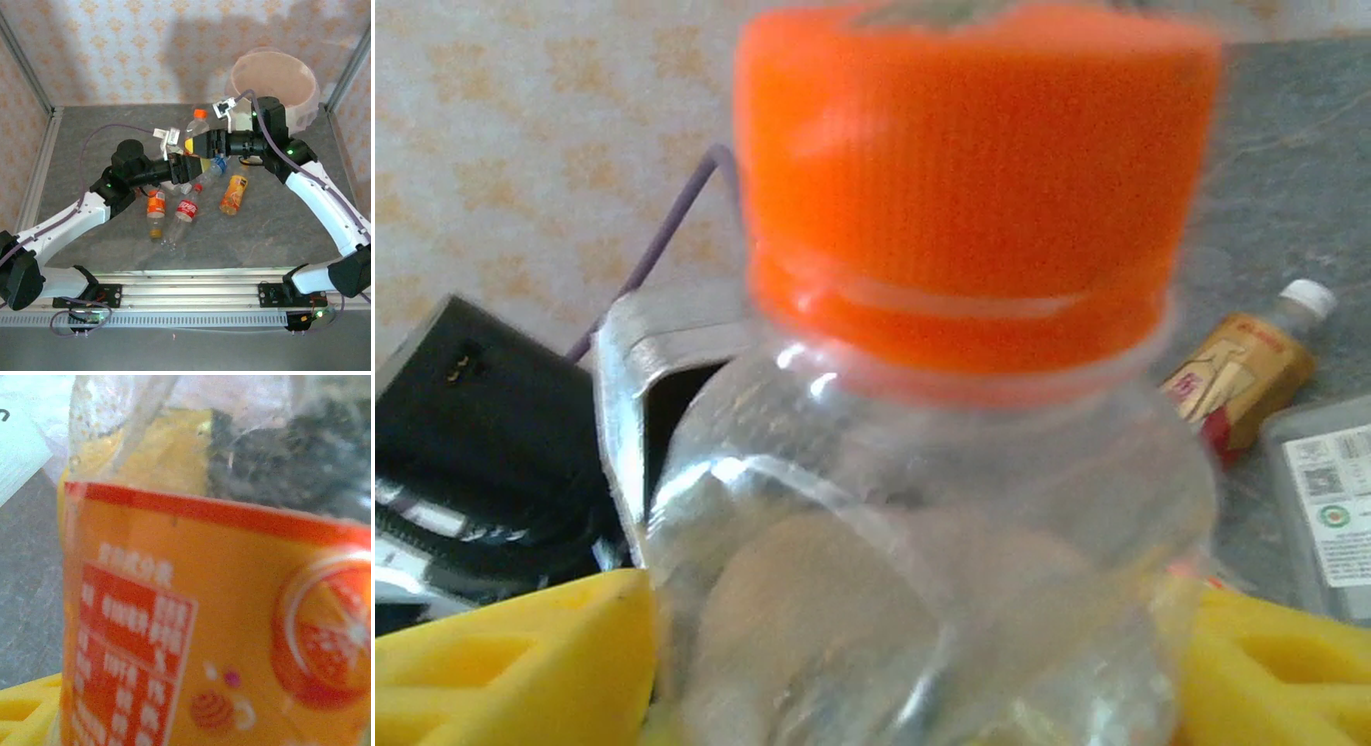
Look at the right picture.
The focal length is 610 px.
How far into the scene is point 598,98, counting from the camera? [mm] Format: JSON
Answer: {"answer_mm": 575}
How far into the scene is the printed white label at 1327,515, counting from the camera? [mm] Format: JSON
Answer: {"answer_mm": 323}
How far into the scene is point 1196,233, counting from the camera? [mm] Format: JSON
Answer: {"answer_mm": 549}
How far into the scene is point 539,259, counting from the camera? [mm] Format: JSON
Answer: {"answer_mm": 611}
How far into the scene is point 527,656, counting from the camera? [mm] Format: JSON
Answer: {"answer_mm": 66}
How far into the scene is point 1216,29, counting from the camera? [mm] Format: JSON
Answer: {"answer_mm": 664}
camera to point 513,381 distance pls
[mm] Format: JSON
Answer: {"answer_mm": 171}
